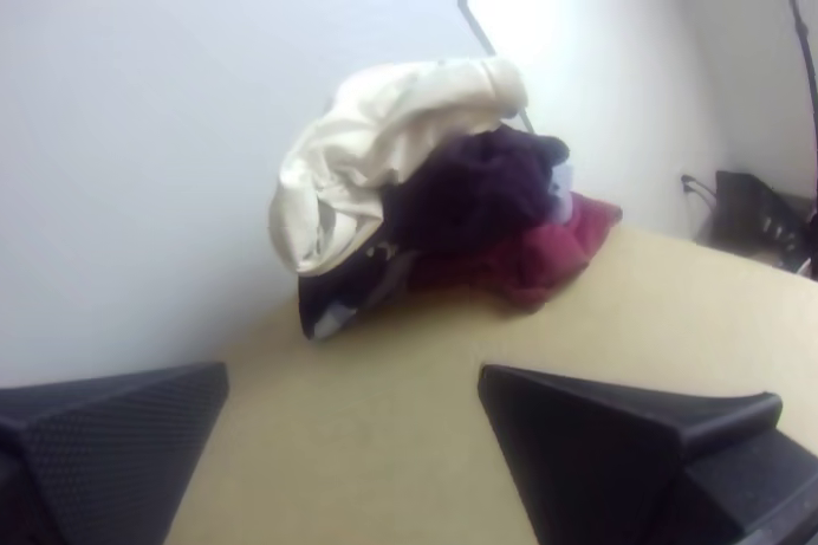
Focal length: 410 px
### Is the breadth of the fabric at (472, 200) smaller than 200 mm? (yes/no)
yes

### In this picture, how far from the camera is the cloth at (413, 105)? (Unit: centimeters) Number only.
26.0

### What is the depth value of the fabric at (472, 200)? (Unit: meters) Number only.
0.264

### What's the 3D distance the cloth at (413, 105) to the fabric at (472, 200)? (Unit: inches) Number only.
3.0

